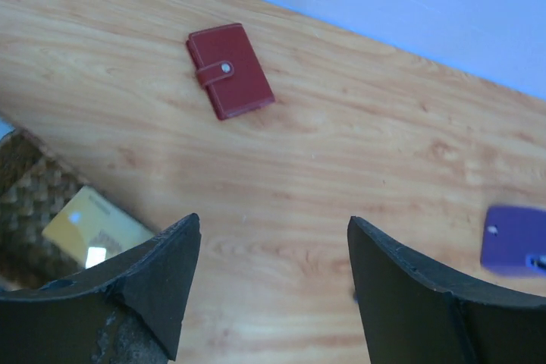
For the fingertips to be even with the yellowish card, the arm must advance 7.9 centimeters.
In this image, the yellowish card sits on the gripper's left.
